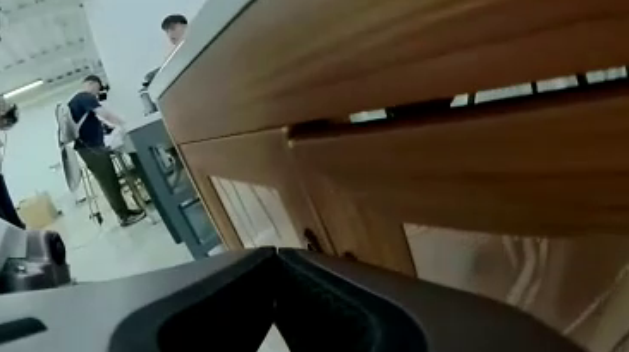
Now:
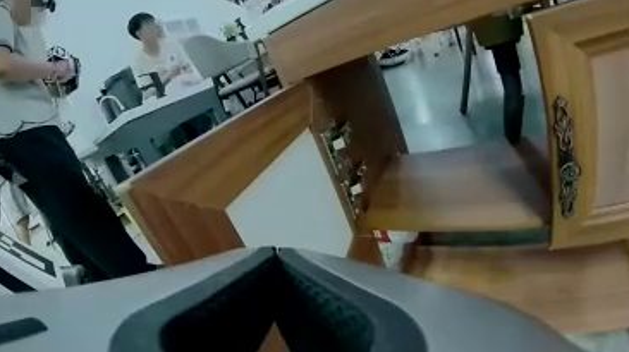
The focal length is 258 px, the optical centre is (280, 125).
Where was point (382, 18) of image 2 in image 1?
[198, 112]
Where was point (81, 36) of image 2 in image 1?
[129, 32]
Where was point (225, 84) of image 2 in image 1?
hidden
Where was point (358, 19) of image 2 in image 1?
[188, 108]
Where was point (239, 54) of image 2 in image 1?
hidden
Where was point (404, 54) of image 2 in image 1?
hidden
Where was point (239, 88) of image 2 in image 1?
hidden
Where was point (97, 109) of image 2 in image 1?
[141, 100]
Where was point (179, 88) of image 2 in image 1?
hidden
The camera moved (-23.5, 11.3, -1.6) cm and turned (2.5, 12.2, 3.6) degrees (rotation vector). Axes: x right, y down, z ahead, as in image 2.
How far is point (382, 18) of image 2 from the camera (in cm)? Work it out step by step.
Same point in image 1: (198, 112)
Lens distortion: too large to triangulate
Estimated depth ≈ 24.1 cm
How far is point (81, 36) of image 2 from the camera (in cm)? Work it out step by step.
Same point in image 1: (129, 32)
Lens distortion: too large to triangulate
Estimated depth ≈ 247.5 cm
